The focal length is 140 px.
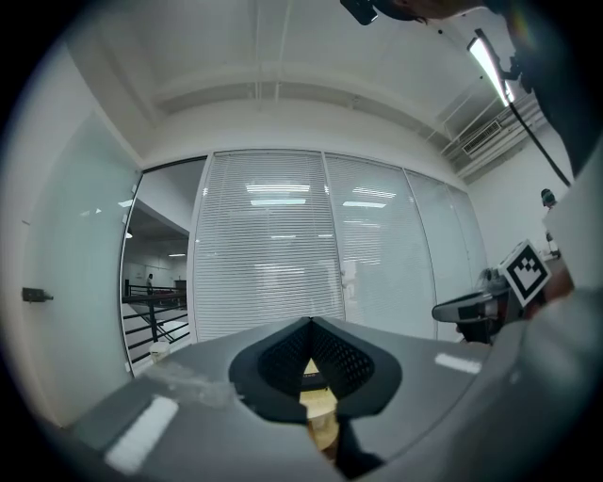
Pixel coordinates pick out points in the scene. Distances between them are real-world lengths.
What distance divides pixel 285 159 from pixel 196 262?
3.765 ft

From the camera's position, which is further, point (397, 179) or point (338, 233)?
point (397, 179)

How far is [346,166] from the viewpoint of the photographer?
50.37 inches

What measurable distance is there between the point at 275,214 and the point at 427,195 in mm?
1852

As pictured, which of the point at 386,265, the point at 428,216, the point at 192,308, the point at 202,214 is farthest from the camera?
the point at 428,216

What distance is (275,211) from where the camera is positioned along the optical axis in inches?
42.58

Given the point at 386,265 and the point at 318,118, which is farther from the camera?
the point at 318,118

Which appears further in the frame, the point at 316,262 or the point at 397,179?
the point at 397,179

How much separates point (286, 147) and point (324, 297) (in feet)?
4.434

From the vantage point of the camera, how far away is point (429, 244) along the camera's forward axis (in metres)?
1.255

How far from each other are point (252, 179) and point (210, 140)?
2.363ft

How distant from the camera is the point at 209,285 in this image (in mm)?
888

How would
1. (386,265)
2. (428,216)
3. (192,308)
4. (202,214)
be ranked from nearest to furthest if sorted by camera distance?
(192,308) → (202,214) → (386,265) → (428,216)

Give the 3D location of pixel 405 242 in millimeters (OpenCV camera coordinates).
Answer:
(987, 13, 1204)

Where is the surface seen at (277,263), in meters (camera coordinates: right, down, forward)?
(-0.187, 0.159, 1.001)

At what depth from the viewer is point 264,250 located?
1006mm

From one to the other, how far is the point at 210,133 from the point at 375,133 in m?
1.967

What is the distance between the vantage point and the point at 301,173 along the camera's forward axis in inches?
46.83

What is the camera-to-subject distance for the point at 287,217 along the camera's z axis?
3.555 feet

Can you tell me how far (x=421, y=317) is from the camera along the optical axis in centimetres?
106.8

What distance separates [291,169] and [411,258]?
4.592 feet

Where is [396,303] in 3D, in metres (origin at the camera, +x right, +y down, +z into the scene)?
(0.811, 0.550, 1.058)

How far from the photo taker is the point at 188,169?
1.127 metres
